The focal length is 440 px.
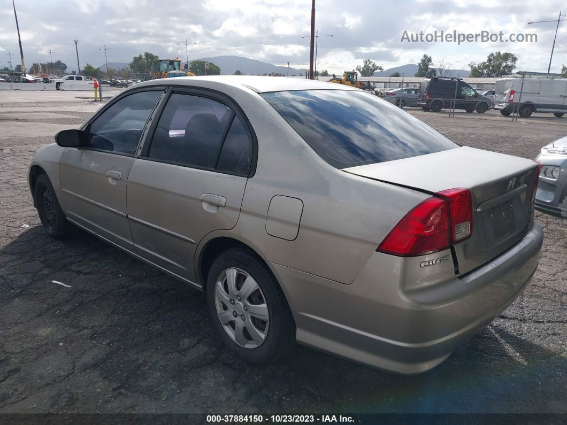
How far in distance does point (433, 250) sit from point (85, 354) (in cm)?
213

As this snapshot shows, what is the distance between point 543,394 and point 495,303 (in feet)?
2.17

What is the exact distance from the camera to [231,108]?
2.68m

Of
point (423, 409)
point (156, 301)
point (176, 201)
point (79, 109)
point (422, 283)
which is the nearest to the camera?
point (422, 283)

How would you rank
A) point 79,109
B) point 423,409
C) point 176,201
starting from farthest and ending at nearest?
point 79,109
point 176,201
point 423,409

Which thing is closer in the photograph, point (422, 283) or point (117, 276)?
point (422, 283)

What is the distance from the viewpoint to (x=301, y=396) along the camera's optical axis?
2344 mm

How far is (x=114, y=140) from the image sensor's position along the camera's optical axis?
3523mm

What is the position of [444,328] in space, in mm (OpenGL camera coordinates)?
(712, -513, -1942)

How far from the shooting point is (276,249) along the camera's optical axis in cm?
223

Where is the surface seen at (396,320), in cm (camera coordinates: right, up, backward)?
(49, -47, -190)

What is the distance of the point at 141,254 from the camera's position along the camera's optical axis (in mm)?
3295

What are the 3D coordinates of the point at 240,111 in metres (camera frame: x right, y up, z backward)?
(-0.25, 0.60, -2.61)

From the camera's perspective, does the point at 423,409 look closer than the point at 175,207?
Yes

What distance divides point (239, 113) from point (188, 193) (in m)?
0.59

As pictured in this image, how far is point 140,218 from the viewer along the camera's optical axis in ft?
10.3

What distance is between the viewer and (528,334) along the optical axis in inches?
116

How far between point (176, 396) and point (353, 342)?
1.00m

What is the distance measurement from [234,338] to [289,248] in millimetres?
810

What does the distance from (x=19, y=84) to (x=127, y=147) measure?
4753 cm

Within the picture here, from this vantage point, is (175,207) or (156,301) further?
(156,301)

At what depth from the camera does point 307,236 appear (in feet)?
6.89

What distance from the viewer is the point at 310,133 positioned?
239 centimetres
